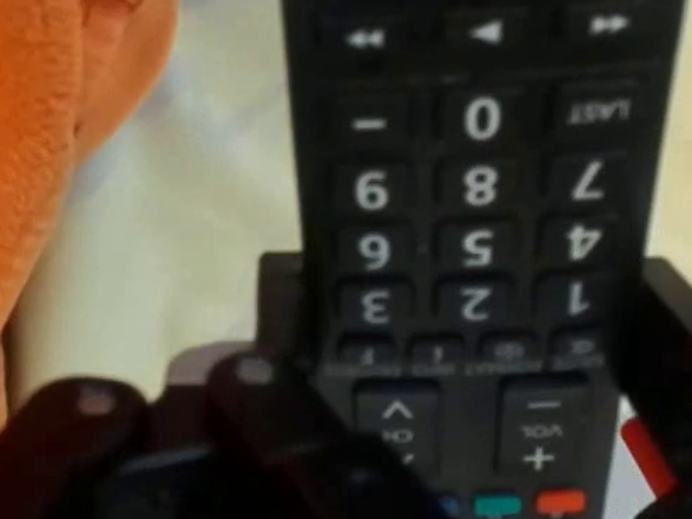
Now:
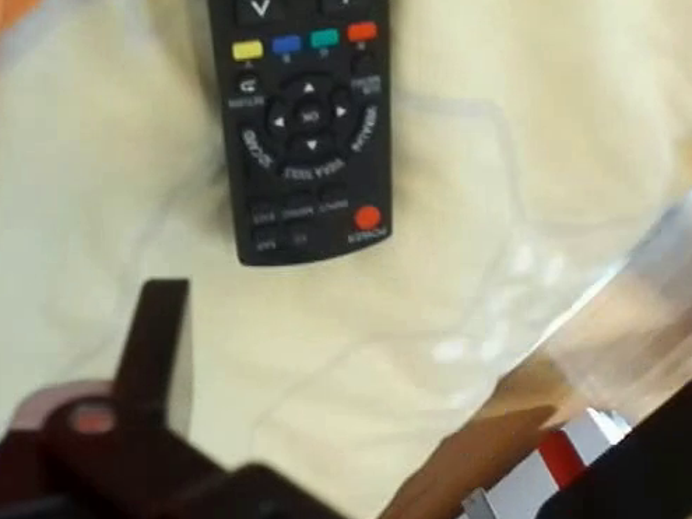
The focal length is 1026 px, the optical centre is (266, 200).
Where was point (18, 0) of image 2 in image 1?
[90, 139]
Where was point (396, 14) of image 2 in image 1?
hidden
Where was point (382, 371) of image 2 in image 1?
hidden
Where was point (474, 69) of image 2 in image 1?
hidden
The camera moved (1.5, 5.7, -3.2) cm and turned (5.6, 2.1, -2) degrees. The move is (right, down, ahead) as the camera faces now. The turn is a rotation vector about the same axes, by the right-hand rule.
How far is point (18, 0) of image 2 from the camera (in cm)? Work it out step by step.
In image 1: (90, 139)
Lens distortion: small
Corrected for the turn = (90, 139) rotated by (-5.6, -2.1, 2) degrees = (52, 232)
Parallax in y = 232 - 0 = 232 px
Pixels from centre = 232 - 200 = 32 px
Depth = (focal length * move down - pixels from centre * move ahead) / parallax = (1026 * 5.7 - 32 * (-3.2)) / 232 = (5848.2 - (-102.4)) / 232 = 5950.6 / 232 = 25.6 cm
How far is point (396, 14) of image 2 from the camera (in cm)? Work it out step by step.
In image 1: hidden, so can't triangulate
Depth ≈ 30.2 cm
